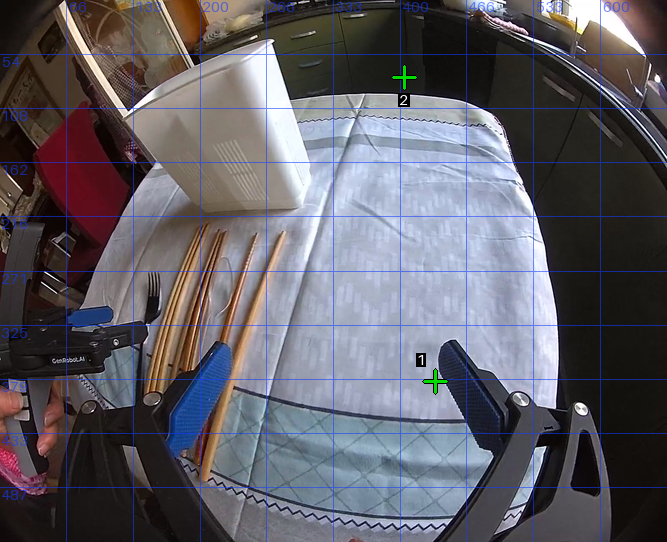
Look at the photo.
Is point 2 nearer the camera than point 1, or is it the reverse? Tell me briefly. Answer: Point 1, by the look of it.
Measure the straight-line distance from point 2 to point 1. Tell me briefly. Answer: Looks like 191.8 centimetres.
